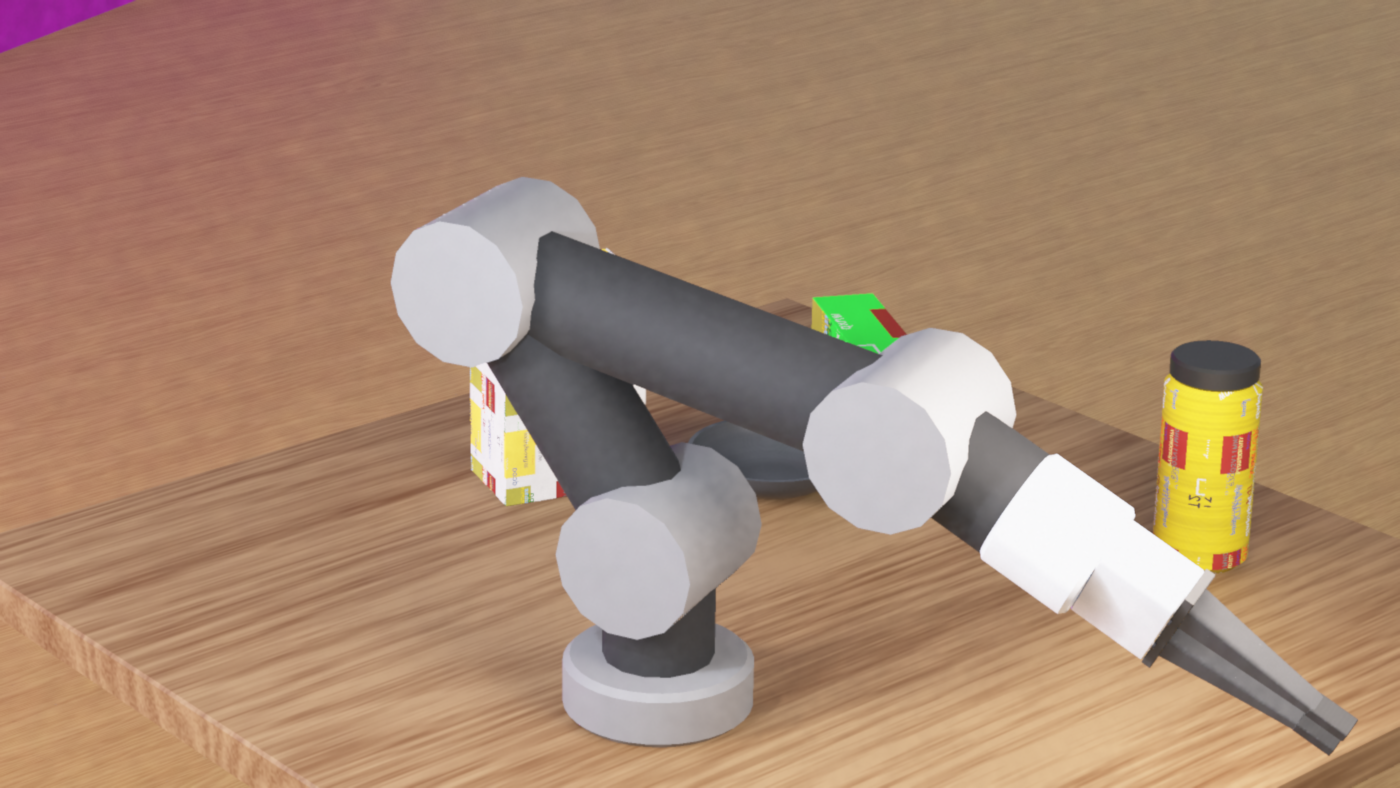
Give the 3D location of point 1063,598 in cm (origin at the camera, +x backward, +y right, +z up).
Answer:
(-166.1, 19.4, -10.9)

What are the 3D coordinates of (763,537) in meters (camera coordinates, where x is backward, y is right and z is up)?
(-2.079, 0.042, -0.096)

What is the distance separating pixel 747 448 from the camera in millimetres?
2195

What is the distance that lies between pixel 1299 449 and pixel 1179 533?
231.7cm

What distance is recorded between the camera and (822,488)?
1687 millimetres

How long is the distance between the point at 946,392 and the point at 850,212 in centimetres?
355.1

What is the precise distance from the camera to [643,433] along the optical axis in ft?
5.866

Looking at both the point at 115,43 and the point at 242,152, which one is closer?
the point at 242,152

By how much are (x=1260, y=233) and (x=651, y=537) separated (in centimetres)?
352.5

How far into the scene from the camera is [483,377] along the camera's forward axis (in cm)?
212.4

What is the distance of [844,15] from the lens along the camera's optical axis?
6.373 metres

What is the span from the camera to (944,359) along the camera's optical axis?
1.692m

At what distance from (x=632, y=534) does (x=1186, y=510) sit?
435 millimetres

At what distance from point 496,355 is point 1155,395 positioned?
9.197 ft

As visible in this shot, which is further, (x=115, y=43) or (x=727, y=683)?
(x=115, y=43)

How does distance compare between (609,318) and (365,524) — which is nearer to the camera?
(609,318)

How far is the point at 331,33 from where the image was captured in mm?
6184

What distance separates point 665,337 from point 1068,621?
15.41 inches

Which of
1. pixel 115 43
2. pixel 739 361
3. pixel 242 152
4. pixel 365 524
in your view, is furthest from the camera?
pixel 115 43

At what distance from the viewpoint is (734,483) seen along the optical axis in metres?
1.819

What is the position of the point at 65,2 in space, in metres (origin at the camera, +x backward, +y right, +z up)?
(-6.178, -1.260, 0.777)

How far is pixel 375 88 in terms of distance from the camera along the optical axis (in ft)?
19.137

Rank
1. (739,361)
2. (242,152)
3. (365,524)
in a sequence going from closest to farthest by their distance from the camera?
1. (739,361)
2. (365,524)
3. (242,152)
